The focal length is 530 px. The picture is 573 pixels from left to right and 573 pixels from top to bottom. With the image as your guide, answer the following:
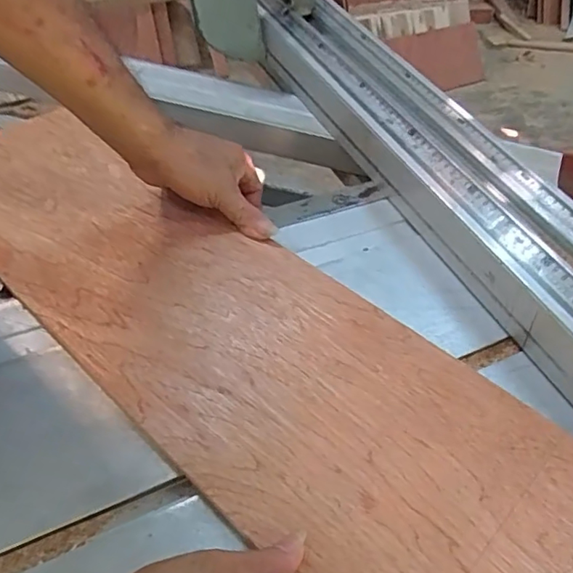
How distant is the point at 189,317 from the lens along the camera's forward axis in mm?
436

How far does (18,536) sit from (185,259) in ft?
0.782

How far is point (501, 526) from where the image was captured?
11.52 inches

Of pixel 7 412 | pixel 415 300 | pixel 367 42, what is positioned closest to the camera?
pixel 7 412

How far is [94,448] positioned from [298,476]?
0.140 meters

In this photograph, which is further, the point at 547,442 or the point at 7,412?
the point at 7,412

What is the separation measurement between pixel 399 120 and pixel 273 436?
34.4 centimetres

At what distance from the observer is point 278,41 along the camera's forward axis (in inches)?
27.56

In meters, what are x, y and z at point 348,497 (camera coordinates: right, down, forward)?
(0.040, 0.133, 0.317)

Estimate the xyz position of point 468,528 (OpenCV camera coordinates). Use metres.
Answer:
(0.111, 0.149, 0.295)

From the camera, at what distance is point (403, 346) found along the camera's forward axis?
0.403 meters

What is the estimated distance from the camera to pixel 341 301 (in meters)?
0.439

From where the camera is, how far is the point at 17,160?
59.6 cm

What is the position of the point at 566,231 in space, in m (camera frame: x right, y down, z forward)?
(0.231, -0.046, 0.411)

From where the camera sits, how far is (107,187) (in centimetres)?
56.1

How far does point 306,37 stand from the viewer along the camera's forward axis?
67.8cm

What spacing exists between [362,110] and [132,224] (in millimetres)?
254

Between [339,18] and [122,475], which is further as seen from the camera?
[339,18]

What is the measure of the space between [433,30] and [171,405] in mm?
2551

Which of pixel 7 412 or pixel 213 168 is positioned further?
pixel 213 168

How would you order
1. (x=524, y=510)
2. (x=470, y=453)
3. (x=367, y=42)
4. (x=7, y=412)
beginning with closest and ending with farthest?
(x=524, y=510) < (x=470, y=453) < (x=7, y=412) < (x=367, y=42)

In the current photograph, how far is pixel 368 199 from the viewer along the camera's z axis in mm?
558

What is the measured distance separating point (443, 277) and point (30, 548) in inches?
14.37
